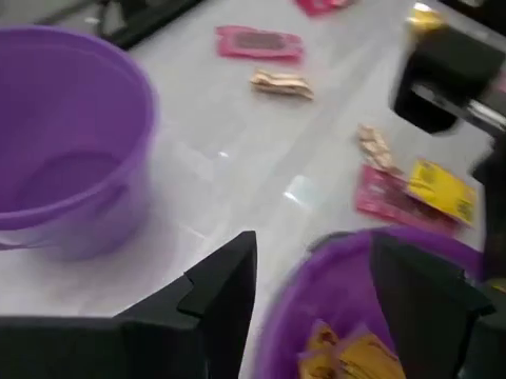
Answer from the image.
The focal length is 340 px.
Seen from the camera, does reaching the pink packet seen at (244, 42) from its left put the hand between the yellow packet seen at (435, 187) and the pink packet seen at (244, 42)? -> No
If the box drawn around the yellow packet seen at (435, 187) is expanded until it covers the pink packet seen at (244, 42) too, which vertical edge of the box stays where it was, the right or left one? -> Right
